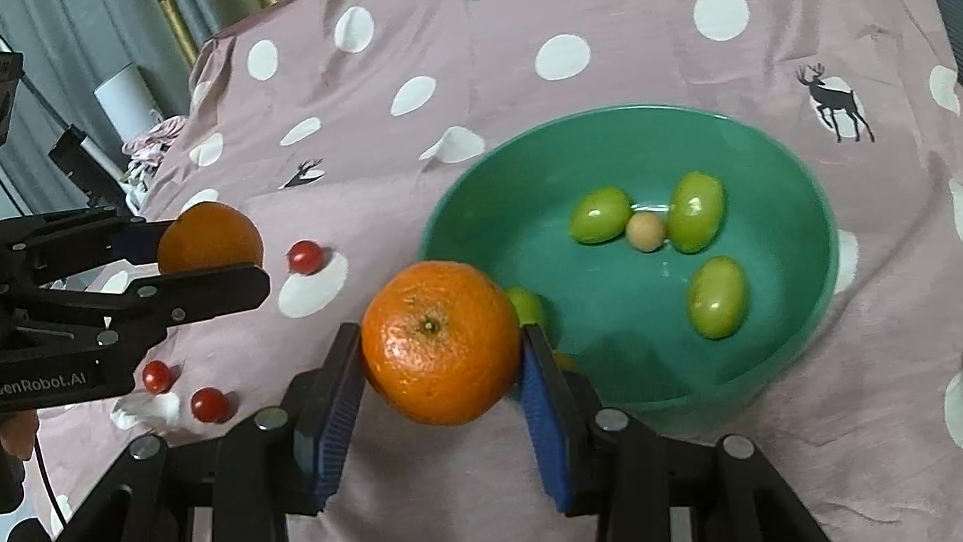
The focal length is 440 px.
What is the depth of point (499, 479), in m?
0.181
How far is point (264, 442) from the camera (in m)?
0.068
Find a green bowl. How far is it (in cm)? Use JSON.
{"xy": [614, 302], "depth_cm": 24.3}
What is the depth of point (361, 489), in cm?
17.1
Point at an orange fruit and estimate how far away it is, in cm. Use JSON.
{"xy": [440, 327], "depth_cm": 10.0}
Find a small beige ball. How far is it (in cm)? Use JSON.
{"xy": [646, 227], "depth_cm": 24.9}
